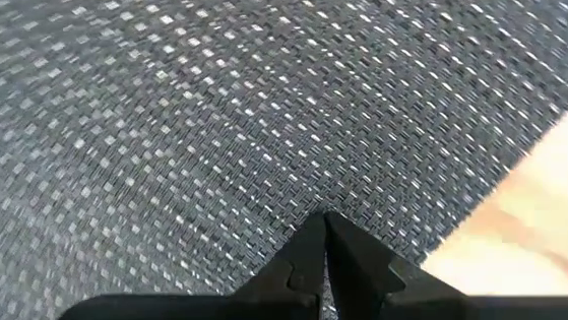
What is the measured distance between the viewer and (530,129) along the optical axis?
3.89 inches

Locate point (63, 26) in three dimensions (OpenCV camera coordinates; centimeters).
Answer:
(-6.9, -4.2, 10.4)

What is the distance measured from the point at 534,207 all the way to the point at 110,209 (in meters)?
0.14

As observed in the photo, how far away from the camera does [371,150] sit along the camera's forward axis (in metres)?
0.10

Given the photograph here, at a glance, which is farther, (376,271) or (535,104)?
(535,104)

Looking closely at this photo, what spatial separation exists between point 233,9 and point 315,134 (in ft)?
0.15

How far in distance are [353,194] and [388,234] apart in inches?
0.69

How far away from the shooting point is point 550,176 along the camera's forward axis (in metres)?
0.10

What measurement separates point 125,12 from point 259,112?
5.1 cm

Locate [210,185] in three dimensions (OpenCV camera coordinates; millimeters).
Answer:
(-24, 8, 109)

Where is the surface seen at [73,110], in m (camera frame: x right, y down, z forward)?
(-0.068, -0.016, 0.108)

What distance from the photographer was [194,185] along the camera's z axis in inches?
4.29

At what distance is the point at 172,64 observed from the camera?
105mm

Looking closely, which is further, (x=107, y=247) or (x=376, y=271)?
(x=107, y=247)

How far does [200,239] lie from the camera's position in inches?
4.37

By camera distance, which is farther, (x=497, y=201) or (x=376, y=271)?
(x=497, y=201)

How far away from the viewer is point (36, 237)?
115mm

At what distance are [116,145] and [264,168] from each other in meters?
0.05

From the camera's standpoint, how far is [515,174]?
0.11 m

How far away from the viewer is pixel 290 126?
105mm

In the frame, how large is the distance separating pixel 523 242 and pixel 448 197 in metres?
0.04
